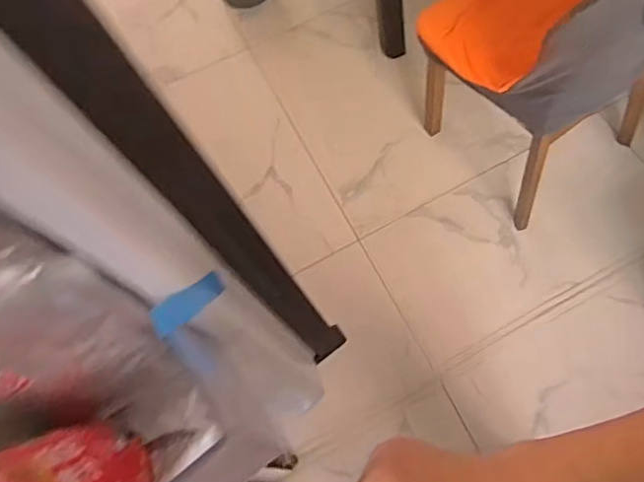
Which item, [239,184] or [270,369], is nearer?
[270,369]

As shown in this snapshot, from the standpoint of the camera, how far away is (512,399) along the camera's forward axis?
1322 mm

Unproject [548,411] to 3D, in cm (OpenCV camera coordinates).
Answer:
(52.6, 39.4, 128.8)

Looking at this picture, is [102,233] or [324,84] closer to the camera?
[102,233]

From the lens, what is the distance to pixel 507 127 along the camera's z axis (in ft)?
5.22

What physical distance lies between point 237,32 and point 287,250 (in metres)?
0.81

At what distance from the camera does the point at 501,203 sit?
152.5 centimetres

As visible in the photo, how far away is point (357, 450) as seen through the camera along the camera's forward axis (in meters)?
1.39

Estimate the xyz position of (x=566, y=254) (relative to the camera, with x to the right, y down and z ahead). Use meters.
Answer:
(0.665, 0.038, 1.480)

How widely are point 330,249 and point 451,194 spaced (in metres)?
0.37

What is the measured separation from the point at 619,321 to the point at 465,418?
443 millimetres

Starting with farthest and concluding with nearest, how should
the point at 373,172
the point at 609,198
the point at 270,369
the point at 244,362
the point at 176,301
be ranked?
1. the point at 373,172
2. the point at 609,198
3. the point at 270,369
4. the point at 244,362
5. the point at 176,301

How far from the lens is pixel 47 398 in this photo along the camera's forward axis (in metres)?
0.28

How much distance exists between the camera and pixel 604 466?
298 mm

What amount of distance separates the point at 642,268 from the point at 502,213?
1.259 ft

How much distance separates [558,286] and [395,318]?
0.43 m

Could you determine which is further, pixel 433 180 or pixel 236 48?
pixel 236 48

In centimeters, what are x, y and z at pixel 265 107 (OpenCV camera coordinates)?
(-16.6, -41.6, 179.9)

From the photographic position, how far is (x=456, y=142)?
5.397 ft

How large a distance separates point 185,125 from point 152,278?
163.8 centimetres

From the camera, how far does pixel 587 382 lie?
1277 mm

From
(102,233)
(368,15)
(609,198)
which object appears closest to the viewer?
(102,233)

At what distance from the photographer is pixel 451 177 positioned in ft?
5.26
